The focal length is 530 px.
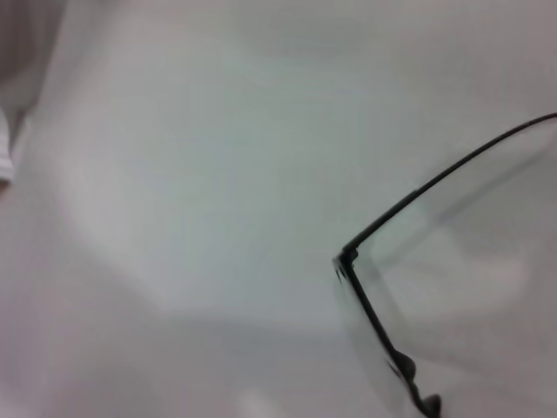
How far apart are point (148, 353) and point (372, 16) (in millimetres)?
206

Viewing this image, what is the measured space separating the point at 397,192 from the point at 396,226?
0.018 metres

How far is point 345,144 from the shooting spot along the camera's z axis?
10.74 inches

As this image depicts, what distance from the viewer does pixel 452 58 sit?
0.900 feet

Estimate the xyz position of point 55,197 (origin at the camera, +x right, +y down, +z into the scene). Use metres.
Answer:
(-0.113, -0.007, 0.262)

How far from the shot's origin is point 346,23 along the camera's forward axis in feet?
0.881

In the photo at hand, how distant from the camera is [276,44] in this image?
266 mm

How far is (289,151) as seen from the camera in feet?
0.887

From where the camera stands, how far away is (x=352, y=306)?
0.279 m

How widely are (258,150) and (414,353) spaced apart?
13.6 centimetres

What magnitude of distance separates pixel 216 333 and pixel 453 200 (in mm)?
143

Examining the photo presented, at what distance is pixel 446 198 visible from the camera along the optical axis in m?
0.279

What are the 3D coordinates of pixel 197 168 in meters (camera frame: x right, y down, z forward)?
(-0.044, -0.021, 0.267)

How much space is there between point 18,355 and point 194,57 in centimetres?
17.3

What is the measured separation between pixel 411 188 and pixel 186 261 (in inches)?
4.83

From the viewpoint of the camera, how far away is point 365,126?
273 millimetres

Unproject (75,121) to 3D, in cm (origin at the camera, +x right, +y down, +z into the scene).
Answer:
(-10.3, -4.4, 26.1)

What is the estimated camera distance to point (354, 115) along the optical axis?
0.892 ft
